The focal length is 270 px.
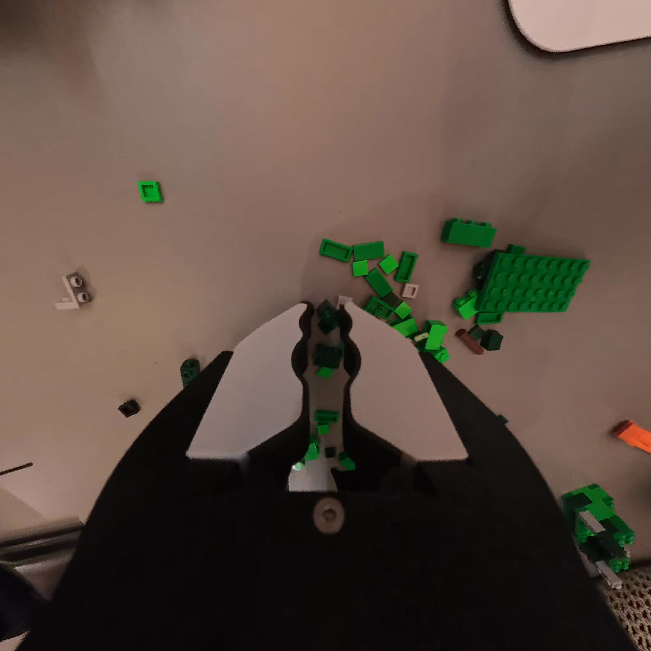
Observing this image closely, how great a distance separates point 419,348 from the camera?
0.167 m

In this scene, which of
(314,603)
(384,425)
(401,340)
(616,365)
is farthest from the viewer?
(616,365)

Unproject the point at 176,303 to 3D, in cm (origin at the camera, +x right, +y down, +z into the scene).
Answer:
(-7.9, -1.2, 14.5)

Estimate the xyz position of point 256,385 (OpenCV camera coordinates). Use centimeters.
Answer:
(-2.0, 1.8, 8.2)

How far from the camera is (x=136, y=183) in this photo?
120 mm

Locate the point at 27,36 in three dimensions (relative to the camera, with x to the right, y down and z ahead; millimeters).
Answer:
(-107, -104, 98)

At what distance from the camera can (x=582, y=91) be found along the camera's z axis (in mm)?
123

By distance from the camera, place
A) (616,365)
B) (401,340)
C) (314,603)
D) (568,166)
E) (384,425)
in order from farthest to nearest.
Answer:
(616,365), (568,166), (401,340), (384,425), (314,603)

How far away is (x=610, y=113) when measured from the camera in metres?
0.128

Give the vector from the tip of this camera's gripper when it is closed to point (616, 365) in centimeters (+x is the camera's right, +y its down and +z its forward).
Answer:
(20.8, 3.7, 5.2)

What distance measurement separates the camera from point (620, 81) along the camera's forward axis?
0.123 m

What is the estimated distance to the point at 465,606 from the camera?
4.0 centimetres

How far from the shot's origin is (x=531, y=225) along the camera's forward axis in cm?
14.7

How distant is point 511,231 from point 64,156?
0.212m

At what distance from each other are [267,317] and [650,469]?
1.239 ft

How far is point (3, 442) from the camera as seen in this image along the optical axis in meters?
0.202

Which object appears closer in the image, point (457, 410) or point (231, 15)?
point (457, 410)

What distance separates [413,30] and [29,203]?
6.97 inches

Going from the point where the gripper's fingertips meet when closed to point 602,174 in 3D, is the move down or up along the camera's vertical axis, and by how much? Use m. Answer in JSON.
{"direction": "up", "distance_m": 0.068}

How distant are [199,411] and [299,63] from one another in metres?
0.135

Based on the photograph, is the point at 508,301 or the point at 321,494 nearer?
the point at 321,494

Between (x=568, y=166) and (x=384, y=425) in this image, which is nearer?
(x=384, y=425)

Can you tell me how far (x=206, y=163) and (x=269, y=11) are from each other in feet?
0.194

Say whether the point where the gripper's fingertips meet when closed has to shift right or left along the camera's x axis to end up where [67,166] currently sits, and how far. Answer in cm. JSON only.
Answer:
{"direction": "left", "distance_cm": 10.9}

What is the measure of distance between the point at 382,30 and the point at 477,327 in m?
0.149

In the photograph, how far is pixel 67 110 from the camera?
0.353 ft

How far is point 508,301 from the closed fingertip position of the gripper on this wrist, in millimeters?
103
